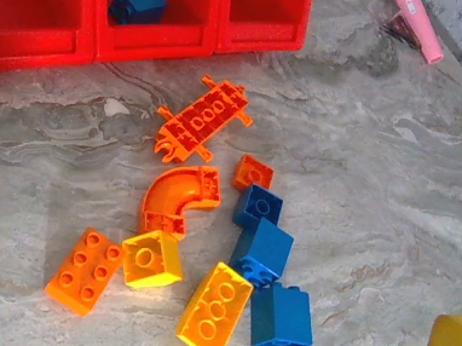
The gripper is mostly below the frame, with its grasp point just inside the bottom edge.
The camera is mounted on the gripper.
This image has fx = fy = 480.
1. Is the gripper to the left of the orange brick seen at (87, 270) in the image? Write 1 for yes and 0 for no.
0
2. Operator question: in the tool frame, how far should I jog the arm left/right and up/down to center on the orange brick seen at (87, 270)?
The alignment correction needed for the orange brick seen at (87, 270) in the end effector's frame is 6.3 cm left and 12.0 cm down.
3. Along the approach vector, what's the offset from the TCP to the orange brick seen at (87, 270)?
Depth-wise, along the approach, the orange brick seen at (87, 270) lies in front of the fingers by 17.7 cm.
